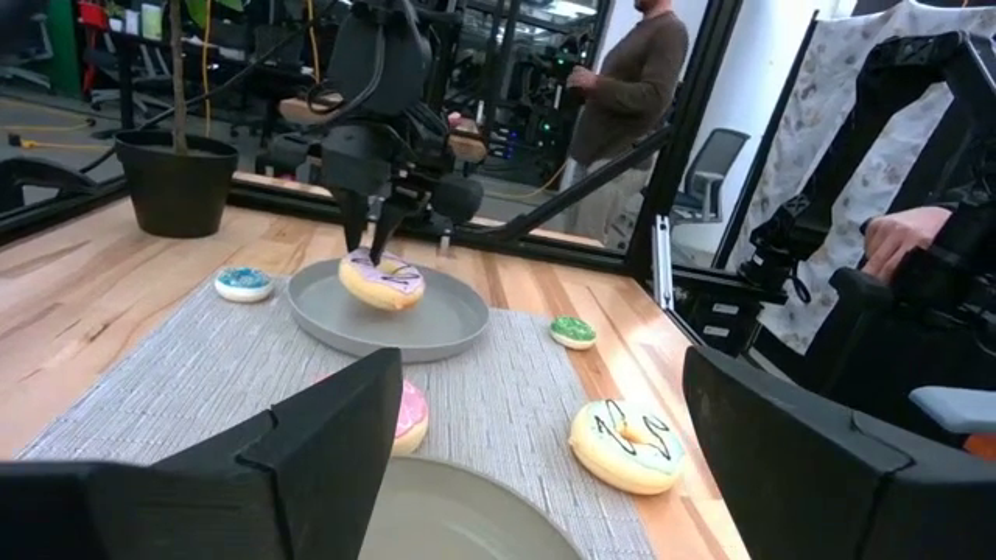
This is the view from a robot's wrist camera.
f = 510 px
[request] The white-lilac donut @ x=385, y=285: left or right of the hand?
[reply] Left.
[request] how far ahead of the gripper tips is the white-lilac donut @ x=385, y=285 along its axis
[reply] About 33.0 cm, forward only.
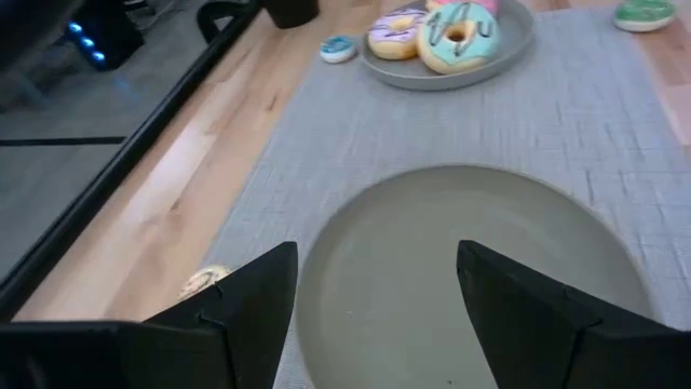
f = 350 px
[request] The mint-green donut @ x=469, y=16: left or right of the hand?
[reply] Right.
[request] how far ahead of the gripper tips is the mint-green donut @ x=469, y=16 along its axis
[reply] About 30.9 cm, forward only.
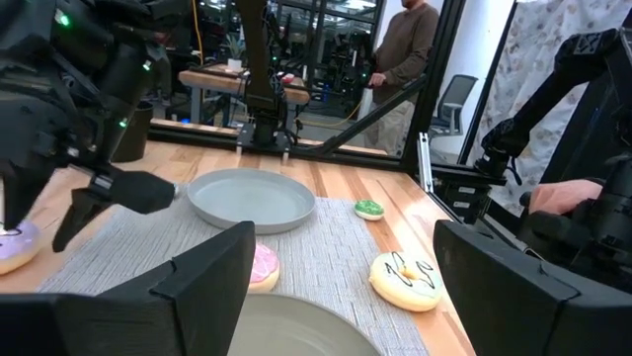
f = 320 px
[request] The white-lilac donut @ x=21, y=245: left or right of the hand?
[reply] Left.
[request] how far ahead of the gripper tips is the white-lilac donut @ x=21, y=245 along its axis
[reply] About 16.2 cm, forward only.
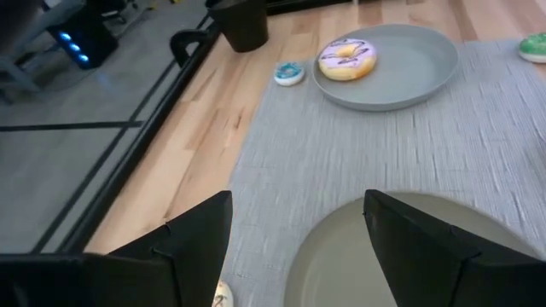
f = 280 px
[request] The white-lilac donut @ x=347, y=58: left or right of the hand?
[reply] Right.
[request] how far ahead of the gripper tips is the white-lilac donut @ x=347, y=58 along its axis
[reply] About 32.9 cm, forward only.
